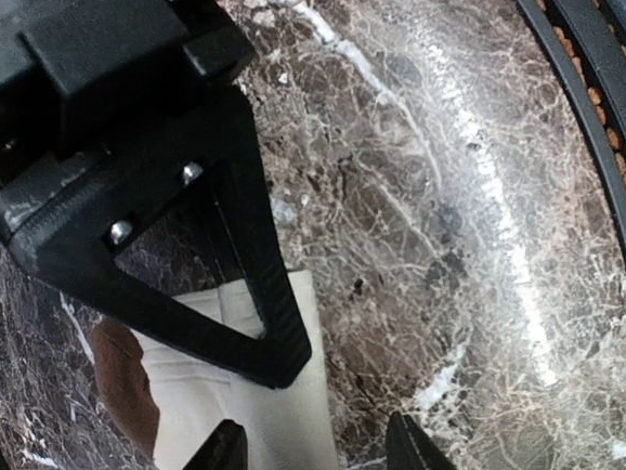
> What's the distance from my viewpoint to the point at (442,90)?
From the lens, the point at (442,90) is about 12 cm away.
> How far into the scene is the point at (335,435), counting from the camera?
The point at (335,435) lies at roughly 12 cm from the camera.
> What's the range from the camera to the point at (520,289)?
The camera sees the point at (520,289) at a depth of 11 cm.
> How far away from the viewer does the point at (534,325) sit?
The distance from the camera to the point at (534,325) is 11 cm.
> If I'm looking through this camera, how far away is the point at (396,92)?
The distance from the camera to the point at (396,92) is 12 cm.
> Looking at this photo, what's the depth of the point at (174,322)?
The camera is separated from the point at (174,322) by 8 cm.
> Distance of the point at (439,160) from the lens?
Seen from the camera, the point at (439,160) lies at a depth of 12 cm.
